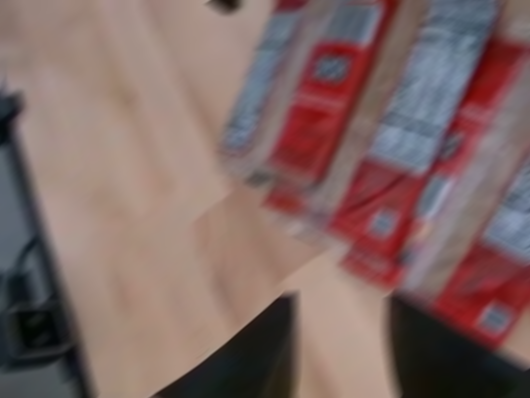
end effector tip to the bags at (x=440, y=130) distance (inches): 6.4
